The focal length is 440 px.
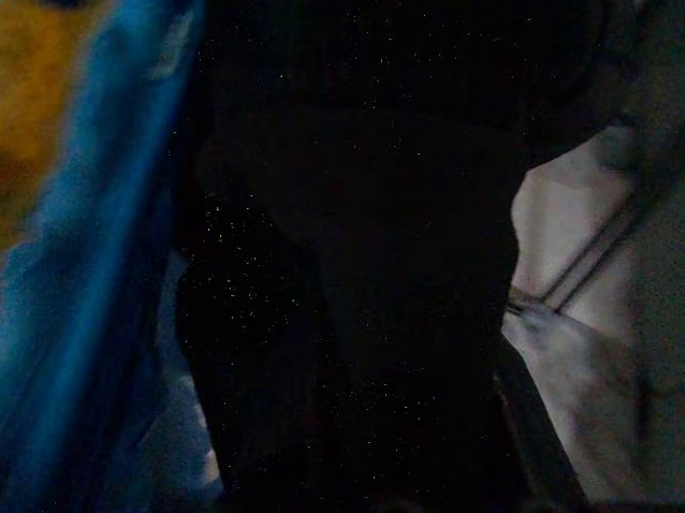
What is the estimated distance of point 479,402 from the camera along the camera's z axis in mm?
61

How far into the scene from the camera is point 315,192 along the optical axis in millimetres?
69

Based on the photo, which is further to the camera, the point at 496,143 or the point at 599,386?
the point at 599,386

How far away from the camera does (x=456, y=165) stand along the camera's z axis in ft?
0.222

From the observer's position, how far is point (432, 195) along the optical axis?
6.5cm

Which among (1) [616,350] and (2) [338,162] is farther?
(1) [616,350]

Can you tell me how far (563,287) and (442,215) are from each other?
76.9cm

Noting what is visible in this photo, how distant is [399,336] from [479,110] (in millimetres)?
39

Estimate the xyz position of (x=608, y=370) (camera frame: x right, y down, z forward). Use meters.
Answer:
(0.478, 0.206, 0.784)

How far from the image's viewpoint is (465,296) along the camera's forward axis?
2.37 inches

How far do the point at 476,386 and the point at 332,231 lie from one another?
0.030 metres

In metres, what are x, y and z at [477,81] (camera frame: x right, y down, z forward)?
(0.022, -0.028, 0.070)

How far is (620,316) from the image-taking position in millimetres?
829

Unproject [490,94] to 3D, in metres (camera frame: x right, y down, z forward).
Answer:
(0.024, -0.026, 0.071)

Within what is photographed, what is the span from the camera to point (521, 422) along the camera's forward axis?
6.5 centimetres

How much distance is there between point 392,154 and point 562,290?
2.551ft

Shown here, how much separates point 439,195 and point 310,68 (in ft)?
0.102

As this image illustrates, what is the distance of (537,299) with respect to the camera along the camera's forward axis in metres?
0.810

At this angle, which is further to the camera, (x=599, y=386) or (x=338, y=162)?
(x=599, y=386)

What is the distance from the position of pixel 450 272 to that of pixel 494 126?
2.8cm

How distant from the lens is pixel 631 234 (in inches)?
24.35
